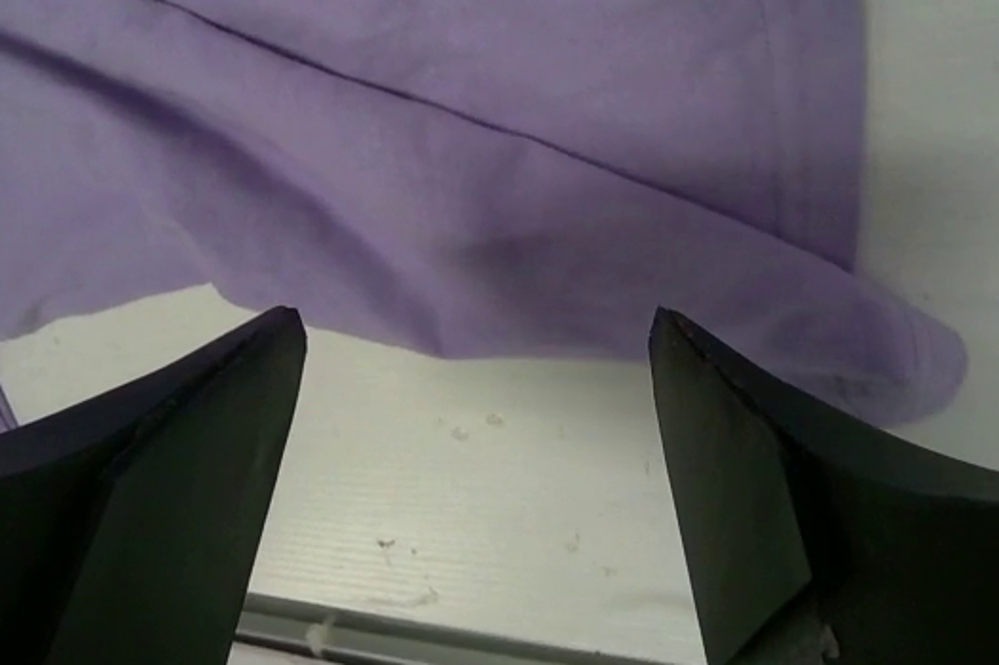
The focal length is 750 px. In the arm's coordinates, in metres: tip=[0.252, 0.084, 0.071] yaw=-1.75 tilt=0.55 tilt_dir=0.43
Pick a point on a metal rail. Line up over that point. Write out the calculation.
Metal rail: pixel (470, 641)
Spot straight below the gripper: (556, 217)
Error right in the picture ≈ -0.033 m
Error up in the picture ≈ -0.194 m
Picture right, in the arm's axes = (cos(yaw), sin(yaw)) = (cos(-1.75), sin(-1.75)) = (-0.178, -0.984)
Picture up, in the arm's axes = (-sin(yaw), cos(yaw)) = (0.984, -0.178)
Move = error right × picture right + error up × picture up = -0.033 × (-0.178, -0.984) + (-0.194) × (0.984, -0.178) = (-0.185, 0.067) m
Goal = tip + move = (0.252, 0.084) + (-0.185, 0.067) = (0.067, 0.151) m
Length of the move = √((-0.185)² + 0.067²) = 0.197 m
Already lined up (within 0.02 m)? 0.197 ≥ 0.02, so no
